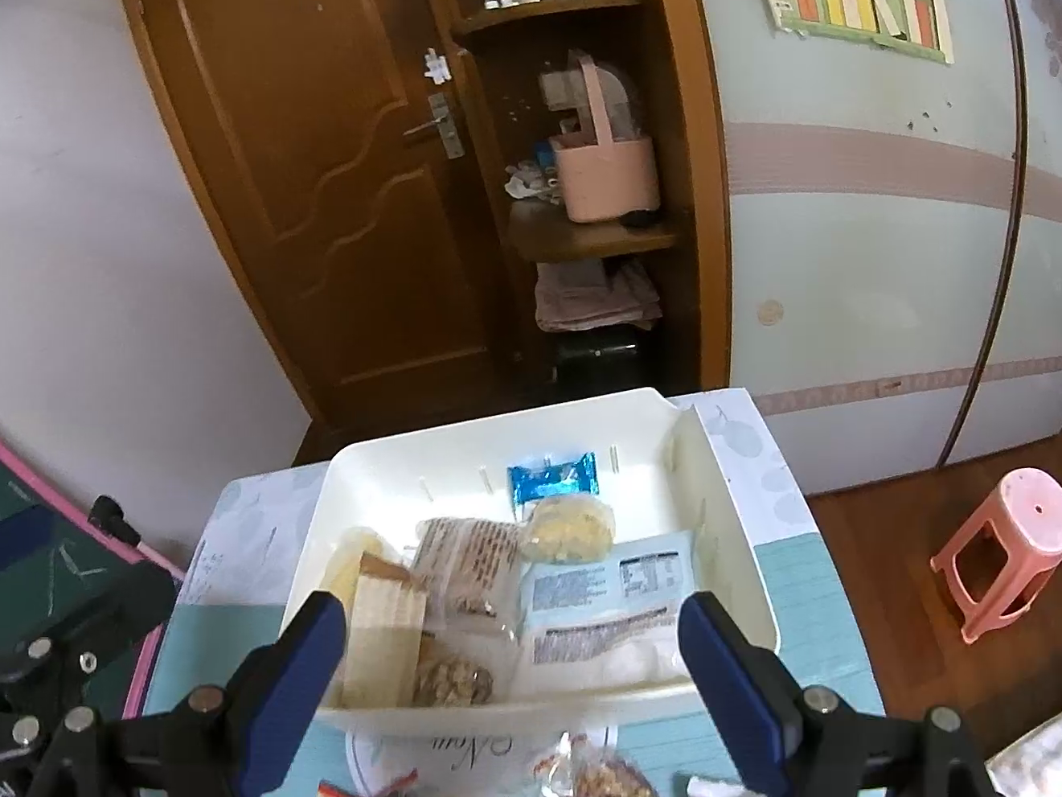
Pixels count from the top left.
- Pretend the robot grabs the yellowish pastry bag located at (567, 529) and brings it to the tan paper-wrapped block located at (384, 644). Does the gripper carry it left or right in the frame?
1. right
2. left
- 2. left
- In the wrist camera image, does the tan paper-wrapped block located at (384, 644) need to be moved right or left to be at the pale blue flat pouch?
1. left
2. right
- 2. right
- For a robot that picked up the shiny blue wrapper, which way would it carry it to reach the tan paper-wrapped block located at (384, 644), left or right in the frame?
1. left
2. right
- 1. left
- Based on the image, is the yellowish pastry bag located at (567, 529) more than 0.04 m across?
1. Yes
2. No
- 1. Yes
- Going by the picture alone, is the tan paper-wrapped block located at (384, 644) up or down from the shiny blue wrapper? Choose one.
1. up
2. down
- 2. down
